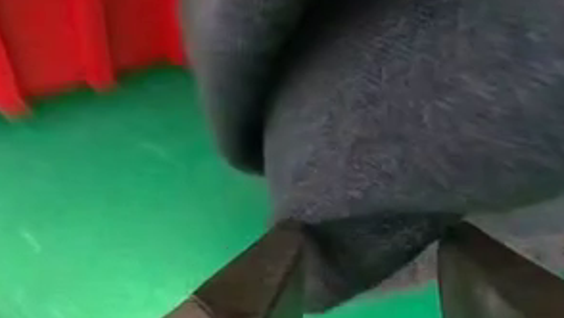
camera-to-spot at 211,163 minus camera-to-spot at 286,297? 0.145 metres
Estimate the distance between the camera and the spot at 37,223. 0.207 metres
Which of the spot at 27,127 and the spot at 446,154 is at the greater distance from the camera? the spot at 27,127
